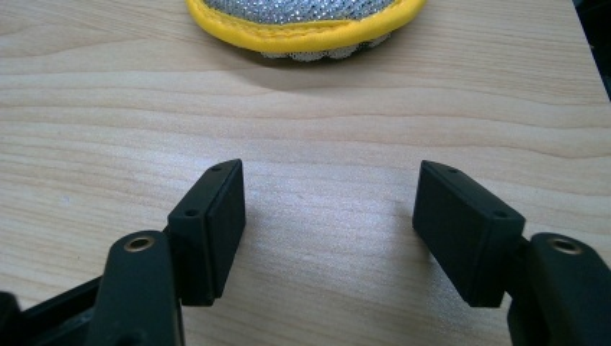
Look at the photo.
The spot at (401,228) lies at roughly 106 millimetres from the camera.
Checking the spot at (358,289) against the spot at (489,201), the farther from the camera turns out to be the spot at (358,289).
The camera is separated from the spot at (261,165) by 118 millimetres.
